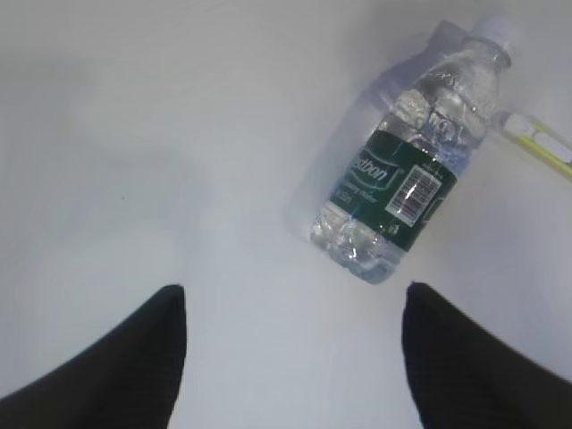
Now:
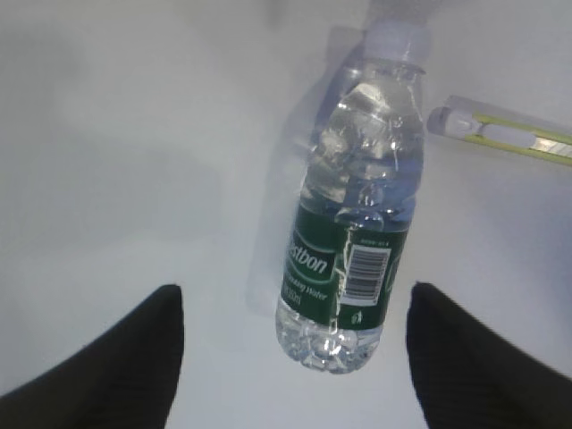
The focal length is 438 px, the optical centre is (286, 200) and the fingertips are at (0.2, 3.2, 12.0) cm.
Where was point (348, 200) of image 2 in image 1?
[424, 130]
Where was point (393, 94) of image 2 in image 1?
[485, 69]
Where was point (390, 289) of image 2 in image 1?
[424, 222]
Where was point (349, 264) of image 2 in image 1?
[405, 179]
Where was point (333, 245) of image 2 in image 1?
[399, 160]
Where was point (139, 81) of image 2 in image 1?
out of view
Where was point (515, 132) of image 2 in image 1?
[560, 146]
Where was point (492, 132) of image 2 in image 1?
[541, 139]
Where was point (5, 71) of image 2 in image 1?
out of view
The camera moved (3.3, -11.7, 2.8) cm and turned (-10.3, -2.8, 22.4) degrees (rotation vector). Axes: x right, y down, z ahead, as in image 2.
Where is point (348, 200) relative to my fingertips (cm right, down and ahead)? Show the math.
Match in image 1: (424, 130)
Lens distortion: small
Corrected for the turn = (424, 130) rotated by (10.3, 2.8, -22.4) degrees = (400, -10)
Parallax in y = -10 - 200 = -210 px
Pixels from centre = -10 - 200 = -210 px
Depth = (focal length · move down - pixels from centre · move ahead) / parallax = (438 · (-11.7) - (-210) · 2.8) / (-210) = (-5124.6 - (-588)) / (-210) = -4536.6 / (-210) = 21.6 cm
Right of the camera = (x - centre x) · depth / focal length = (348 - 286) · 21.6 / 438 = 3.1 cm
Down from the camera = (y - centre y) · depth / focal length = (200 - 200) · 21.6 / 438 = 0.0 cm
From the fingertips = (right, down, depth) - fingertips = (3.1, 0.0, 21.6) - (0.2, 3.2, 12.0) = (2.9, -3.2, 9.6) cm
Between the fingers? no
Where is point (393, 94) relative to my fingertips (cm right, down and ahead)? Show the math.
Match in image 1: (485, 69)
Lens distortion: small
Corrected for the turn = (485, 69) rotated by (10.3, 2.8, -22.4) degrees = (441, -106)
Parallax in y = -106 - 94 = -200 px
Pixels from centre = -106 - 200 = -306 px
Depth = (focal length · move down - pixels from centre · move ahead) / parallax = (438 · (-11.7) - (-306) · 2.8) / (-200) = (-5124.6 - (-856.8)) / (-200) = -4267.8 / (-200) = 21.3 cm
Right of the camera = (x - centre x) · depth / focal length = (393 - 286) · 21.3 / 438 = 5.2 cm
Down from the camera = (y - centre y) · depth / focal length = (94 - 200) · 21.3 / 438 = -5.2 cm
From the fingertips = (right, down, depth) - fingertips = (5.2, -5.2, 21.3) - (0.2, 3.2, 12.0) = (5.0, -8.4, 9.3) cm
Between the fingers? no
